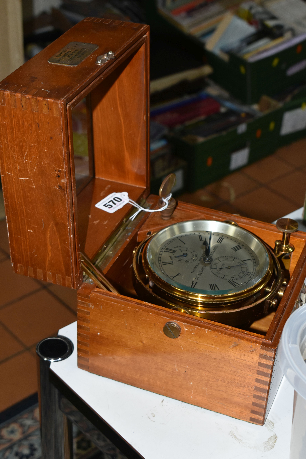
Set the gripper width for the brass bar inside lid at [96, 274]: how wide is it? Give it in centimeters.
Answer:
The brass bar inside lid at [96, 274] is approximately 1.0 cm in width.
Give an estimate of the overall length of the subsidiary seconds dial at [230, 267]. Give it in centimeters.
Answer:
Physically, the subsidiary seconds dial at [230, 267] is about 4.1 cm in length.
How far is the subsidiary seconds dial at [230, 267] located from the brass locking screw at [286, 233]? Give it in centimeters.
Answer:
Measured in 3D, the distance from the subsidiary seconds dial at [230, 267] to the brass locking screw at [286, 233] is 6.4 cm.
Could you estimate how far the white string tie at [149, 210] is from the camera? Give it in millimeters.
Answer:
The camera sees the white string tie at [149, 210] at a depth of 799 mm.
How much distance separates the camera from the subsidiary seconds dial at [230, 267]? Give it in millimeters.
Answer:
From the viewpoint of this photo, the subsidiary seconds dial at [230, 267] is 738 mm away.
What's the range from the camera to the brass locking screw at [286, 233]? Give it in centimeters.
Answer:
The estimated depth of the brass locking screw at [286, 233] from the camera is 75.2 cm.
